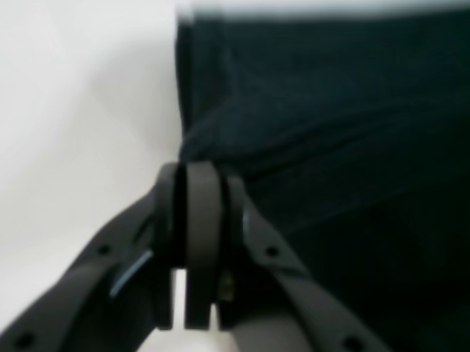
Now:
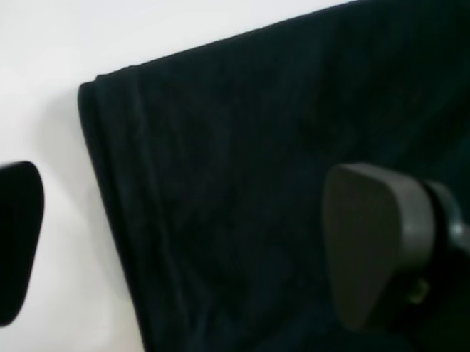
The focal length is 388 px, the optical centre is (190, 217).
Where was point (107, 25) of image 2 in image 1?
out of view
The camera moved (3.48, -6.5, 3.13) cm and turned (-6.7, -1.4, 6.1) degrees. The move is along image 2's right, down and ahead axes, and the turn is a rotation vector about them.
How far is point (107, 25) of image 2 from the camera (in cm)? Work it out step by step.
In image 1: out of view, so can't triangulate
Depth by eye ≈ 17.1 cm
